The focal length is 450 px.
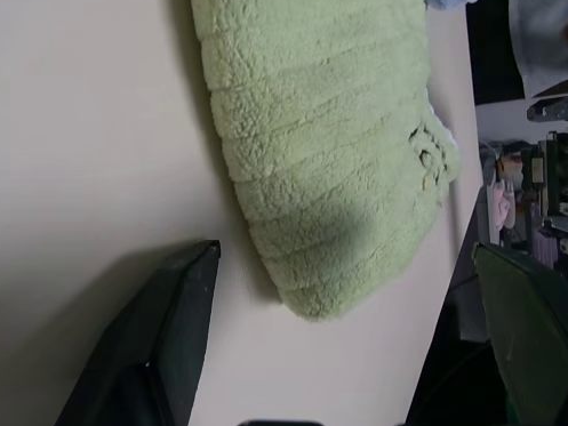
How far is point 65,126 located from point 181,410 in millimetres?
62

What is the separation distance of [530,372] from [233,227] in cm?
9.2

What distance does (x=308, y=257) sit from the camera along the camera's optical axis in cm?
14.6

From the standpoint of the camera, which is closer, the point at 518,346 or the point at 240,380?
the point at 518,346

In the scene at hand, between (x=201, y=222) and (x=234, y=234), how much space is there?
0.02 m

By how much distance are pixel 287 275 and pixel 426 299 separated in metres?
0.28

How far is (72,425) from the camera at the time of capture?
0.07 m

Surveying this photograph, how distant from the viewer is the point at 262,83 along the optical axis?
124 millimetres

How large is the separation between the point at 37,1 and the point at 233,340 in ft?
0.35

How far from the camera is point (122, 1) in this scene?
4.24 inches

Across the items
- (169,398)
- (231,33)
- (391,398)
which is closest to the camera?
(169,398)

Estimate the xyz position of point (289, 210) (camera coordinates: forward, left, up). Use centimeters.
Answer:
(13.8, -0.2, 0.1)

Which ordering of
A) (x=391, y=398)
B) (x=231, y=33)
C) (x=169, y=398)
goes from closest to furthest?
(x=169, y=398), (x=231, y=33), (x=391, y=398)

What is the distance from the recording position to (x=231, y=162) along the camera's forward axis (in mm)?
132

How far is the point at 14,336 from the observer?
8.7cm

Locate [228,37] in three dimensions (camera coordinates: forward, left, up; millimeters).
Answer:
(118, 14, 46)

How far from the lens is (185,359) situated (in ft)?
0.31

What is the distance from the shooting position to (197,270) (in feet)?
0.35

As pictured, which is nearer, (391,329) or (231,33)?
(231,33)

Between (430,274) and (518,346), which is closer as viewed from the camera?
(518,346)

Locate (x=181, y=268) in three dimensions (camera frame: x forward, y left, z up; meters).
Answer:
(0.103, 0.023, -0.013)

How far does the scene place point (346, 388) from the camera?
231mm

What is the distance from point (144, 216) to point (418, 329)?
30.1 cm
